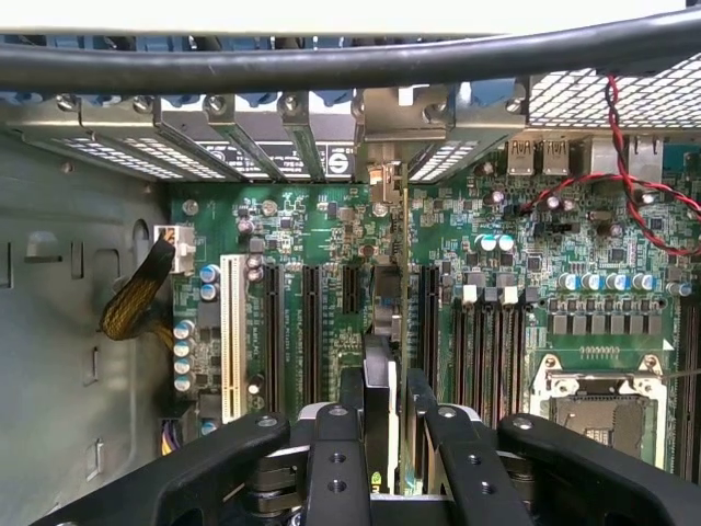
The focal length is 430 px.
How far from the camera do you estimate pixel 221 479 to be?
0.09m

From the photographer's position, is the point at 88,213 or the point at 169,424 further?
the point at 169,424

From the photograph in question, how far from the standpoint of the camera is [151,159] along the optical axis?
0.528 ft

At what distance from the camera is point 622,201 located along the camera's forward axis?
0.23 metres

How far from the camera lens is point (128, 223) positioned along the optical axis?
0.20m

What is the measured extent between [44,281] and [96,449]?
78mm

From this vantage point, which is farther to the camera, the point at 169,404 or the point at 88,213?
the point at 169,404

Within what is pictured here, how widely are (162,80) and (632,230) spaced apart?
24.1cm

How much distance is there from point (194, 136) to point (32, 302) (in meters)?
0.08

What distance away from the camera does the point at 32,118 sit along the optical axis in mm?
116

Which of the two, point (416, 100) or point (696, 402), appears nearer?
point (416, 100)

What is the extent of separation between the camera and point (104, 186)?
7.05 inches

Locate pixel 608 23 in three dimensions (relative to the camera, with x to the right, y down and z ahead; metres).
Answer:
(0.046, -0.044, 0.076)

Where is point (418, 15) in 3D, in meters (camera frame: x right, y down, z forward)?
(0.012, -0.044, 0.075)

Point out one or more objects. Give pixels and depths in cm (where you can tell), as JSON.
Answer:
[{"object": "gpu", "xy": [382, 318]}, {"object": "main board", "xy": [493, 218], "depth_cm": 22.9}]

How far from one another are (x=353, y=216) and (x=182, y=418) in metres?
0.13

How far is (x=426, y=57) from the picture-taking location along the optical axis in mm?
79

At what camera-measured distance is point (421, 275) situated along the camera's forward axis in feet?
0.74
